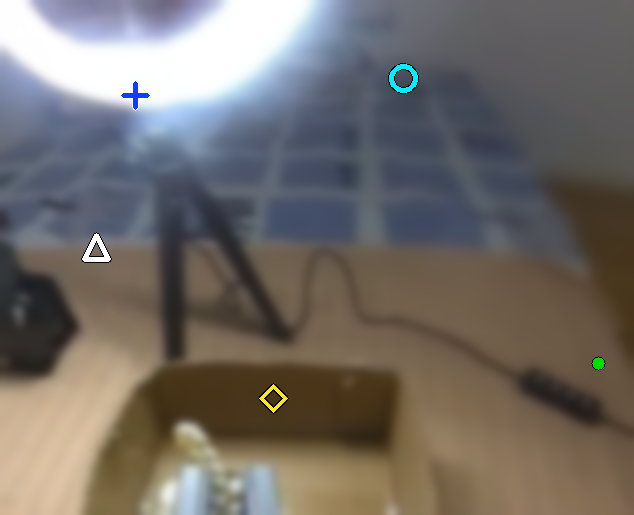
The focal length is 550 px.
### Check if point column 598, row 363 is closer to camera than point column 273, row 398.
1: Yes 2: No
2

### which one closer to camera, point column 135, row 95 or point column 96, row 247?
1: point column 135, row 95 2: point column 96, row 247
1

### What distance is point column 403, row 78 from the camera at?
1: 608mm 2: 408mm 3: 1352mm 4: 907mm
3

